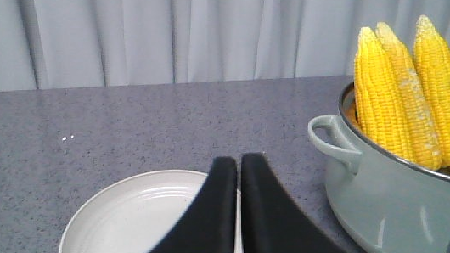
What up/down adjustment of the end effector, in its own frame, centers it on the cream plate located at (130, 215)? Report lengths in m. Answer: down 0.241 meters
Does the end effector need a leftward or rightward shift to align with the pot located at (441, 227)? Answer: right
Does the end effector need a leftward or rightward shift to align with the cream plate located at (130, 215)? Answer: left
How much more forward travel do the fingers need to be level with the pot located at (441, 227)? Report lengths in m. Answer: about 0.174 meters
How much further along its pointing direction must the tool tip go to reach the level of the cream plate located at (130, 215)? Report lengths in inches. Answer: about 11.0 inches
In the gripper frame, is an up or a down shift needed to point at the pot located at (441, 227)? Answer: down
